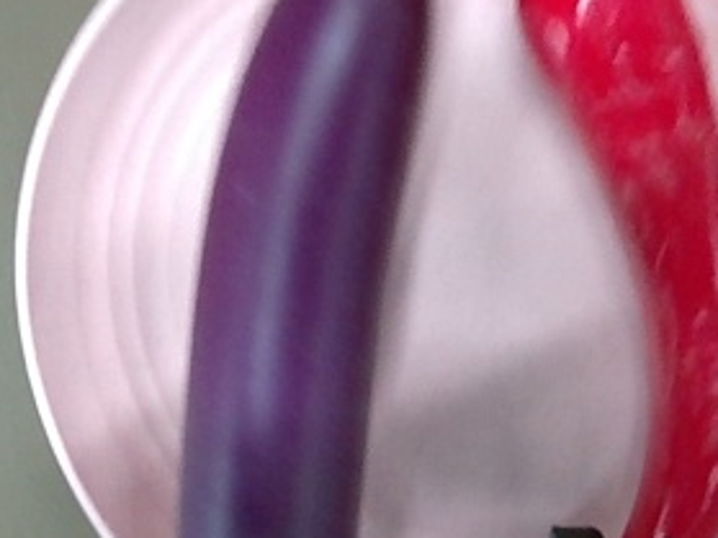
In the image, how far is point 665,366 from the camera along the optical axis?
0.664 ft

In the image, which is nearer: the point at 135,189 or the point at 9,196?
the point at 135,189

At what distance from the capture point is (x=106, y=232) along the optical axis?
0.232 m

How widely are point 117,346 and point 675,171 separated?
132mm

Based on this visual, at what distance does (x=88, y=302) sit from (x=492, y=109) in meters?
0.104

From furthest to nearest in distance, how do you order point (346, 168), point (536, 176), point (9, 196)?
point (9, 196) > point (536, 176) > point (346, 168)

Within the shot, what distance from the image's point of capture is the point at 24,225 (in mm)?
223

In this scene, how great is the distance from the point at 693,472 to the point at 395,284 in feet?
0.238

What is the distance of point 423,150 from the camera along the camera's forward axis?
21.9 cm

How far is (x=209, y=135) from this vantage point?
0.744 feet

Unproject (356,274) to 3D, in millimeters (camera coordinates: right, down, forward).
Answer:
(-1, 1, 195)

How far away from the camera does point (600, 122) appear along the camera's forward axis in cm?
18.8

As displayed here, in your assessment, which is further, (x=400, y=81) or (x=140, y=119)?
(x=140, y=119)

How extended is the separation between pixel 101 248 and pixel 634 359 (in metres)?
0.123

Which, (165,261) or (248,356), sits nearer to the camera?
(248,356)

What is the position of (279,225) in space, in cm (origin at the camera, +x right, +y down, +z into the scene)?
(-1.5, -0.9, 18.9)

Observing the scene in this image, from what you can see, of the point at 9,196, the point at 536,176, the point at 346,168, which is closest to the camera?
the point at 346,168

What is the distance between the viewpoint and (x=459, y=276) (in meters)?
0.225

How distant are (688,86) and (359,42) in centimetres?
6.2

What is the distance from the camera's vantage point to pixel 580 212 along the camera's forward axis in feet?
0.707

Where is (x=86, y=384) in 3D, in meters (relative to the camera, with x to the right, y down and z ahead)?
(-0.065, 0.027, 0.238)

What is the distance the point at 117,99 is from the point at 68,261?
4.0 cm

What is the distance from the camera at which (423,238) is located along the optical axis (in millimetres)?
224
